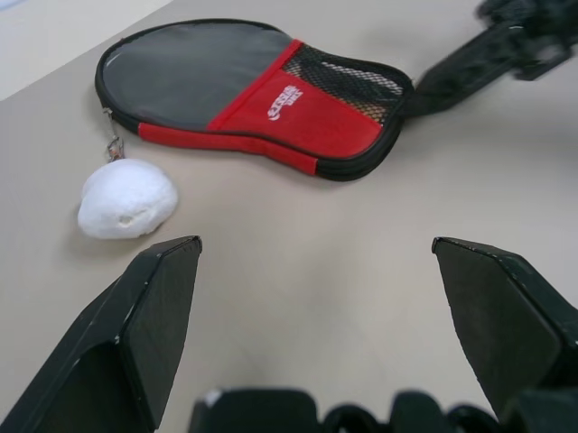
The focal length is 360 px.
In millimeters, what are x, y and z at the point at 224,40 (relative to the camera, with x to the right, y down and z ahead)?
(-62, -172, 341)

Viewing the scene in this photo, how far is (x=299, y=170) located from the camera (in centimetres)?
25.5

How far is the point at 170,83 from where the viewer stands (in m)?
0.301

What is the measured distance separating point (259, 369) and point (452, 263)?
11.3 centimetres

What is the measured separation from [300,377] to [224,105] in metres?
0.201

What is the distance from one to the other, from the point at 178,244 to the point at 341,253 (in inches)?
5.36

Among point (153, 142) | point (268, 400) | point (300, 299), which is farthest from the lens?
point (153, 142)

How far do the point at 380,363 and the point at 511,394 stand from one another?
10.2 centimetres

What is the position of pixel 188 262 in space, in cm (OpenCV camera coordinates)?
(-2.6, 1.2, 9.2)

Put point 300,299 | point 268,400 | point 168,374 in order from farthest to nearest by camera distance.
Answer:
point 300,299 → point 168,374 → point 268,400

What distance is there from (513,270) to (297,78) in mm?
243

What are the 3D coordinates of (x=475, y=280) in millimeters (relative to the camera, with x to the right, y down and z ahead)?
(43, 14, 82)

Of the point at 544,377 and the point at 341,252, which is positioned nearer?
the point at 544,377

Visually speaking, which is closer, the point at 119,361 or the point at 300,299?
the point at 119,361

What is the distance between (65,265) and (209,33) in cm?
25.8

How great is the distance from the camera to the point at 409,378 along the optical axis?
156mm

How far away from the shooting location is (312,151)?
0.239 m

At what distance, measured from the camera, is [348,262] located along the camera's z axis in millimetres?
205

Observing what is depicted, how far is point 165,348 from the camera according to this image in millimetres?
73

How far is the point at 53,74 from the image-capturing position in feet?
1.129

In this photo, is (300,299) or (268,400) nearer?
(268,400)

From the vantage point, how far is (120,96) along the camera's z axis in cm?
29.1

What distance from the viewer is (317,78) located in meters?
0.280
